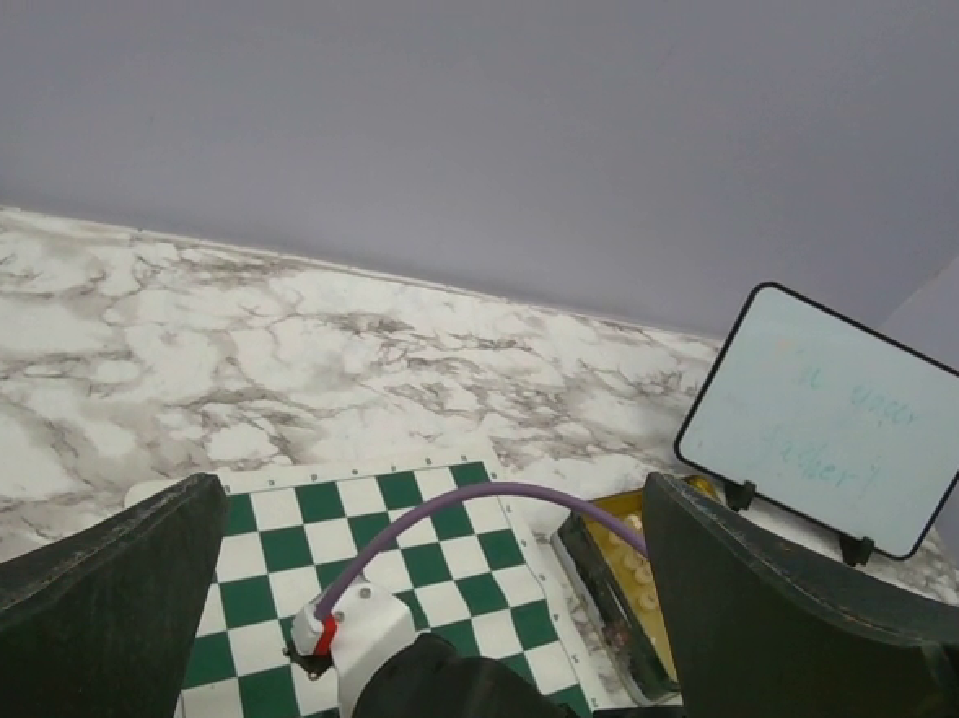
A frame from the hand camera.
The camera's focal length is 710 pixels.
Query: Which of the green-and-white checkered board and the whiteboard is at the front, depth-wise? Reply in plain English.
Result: the green-and-white checkered board
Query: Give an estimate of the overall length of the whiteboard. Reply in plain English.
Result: That's around 11.7 inches.
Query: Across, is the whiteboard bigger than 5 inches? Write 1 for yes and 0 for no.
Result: 1
